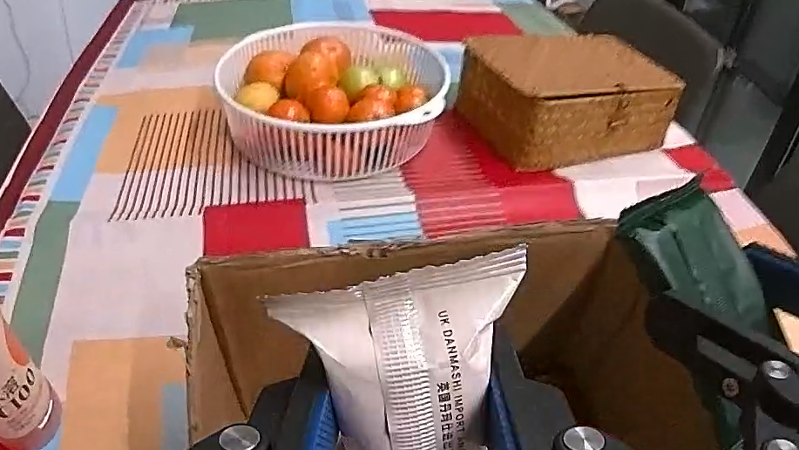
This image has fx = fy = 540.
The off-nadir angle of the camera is 48 degrees.
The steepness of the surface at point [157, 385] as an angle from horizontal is 0 degrees.
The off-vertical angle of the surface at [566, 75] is 89 degrees.
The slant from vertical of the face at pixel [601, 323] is 2 degrees.
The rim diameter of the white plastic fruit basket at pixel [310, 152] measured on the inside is 0.251 metres.
